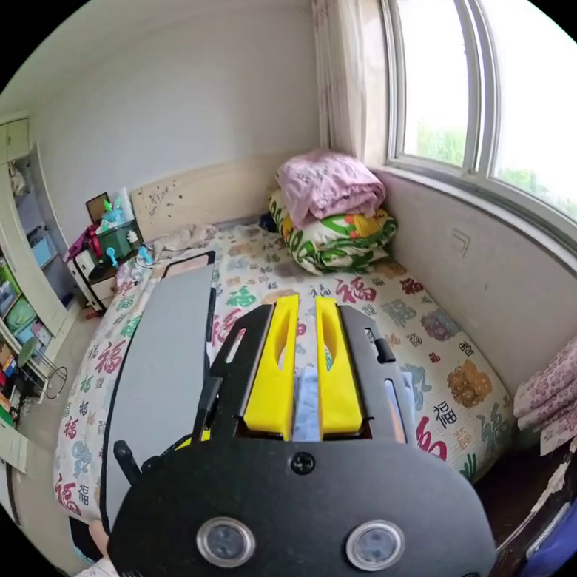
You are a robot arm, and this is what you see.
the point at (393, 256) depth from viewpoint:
4.6 ft.
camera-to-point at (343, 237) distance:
4.1 ft.
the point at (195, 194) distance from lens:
7.1 ft.
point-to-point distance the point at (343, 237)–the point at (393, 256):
1.5 ft.
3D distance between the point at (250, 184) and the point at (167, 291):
5.0 ft.
